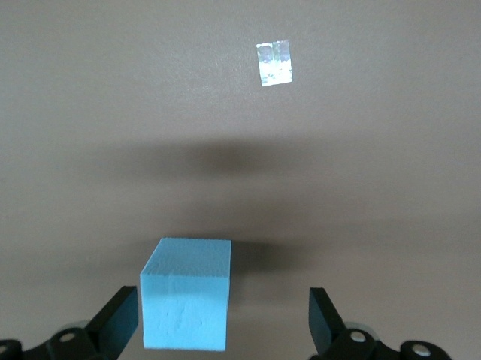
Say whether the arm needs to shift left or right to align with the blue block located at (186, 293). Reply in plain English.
Left!
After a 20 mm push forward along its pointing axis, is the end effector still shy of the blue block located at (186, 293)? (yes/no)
yes
